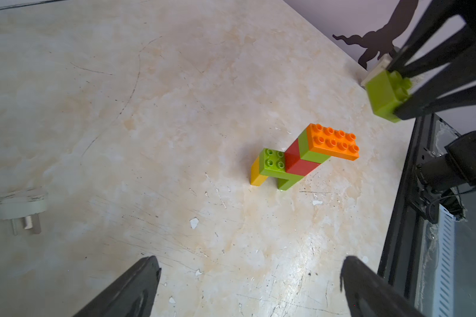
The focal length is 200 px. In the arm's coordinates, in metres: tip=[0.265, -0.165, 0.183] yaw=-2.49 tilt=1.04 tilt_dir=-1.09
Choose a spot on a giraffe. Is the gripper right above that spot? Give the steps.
Giraffe: pixel (295, 161)
Spot straight below the gripper: (204, 278)
Gap right in the picture ≈ 0.093 m
Gap up in the picture ≈ 0.122 m
Picture right, in the arm's axes = (cos(yaw), sin(yaw)) = (cos(-2.49), sin(-2.49)) = (-0.795, -0.606)
Picture up, in the arm's axes = (-sin(yaw), cos(yaw)) = (0.606, -0.795)
Move = gap right * picture right + gap up * picture up = 0.093 * (-0.795, -0.606) + 0.122 * (0.606, -0.795) = (0.000, -0.153) m
Goal = tip + move = (0.265, -0.165) + (0.000, -0.153) = (0.265, -0.318) m
Distance to move = sqrt(0.000^2 + (-0.153)^2) = 0.153 m
Lined up (within 0.02 m)? 0.153 >= 0.02, so no
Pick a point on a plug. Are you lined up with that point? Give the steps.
Plug: pixel (18, 206)
Spot straight below the gripper: (204, 278)
Gap right in the picture ≈ -0.185 m
Gap up in the picture ≈ 0.052 m
Picture right, in the arm's axes = (cos(yaw), sin(yaw)) = (cos(-2.49), sin(-2.49)) = (-0.795, -0.606)
Picture up, in the arm's axes = (-sin(yaw), cos(yaw)) = (0.606, -0.795)
Move = gap right * picture right + gap up * picture up = -0.185 * (-0.795, -0.606) + 0.052 * (0.606, -0.795) = (0.179, 0.071) m
Goal = tip + move = (0.265, -0.165) + (0.179, 0.071) = (0.444, -0.094) m
Distance to move = sqrt(0.179^2 + 0.071^2) = 0.193 m
Lined up (within 0.02 m)? 0.193 >= 0.02, so no
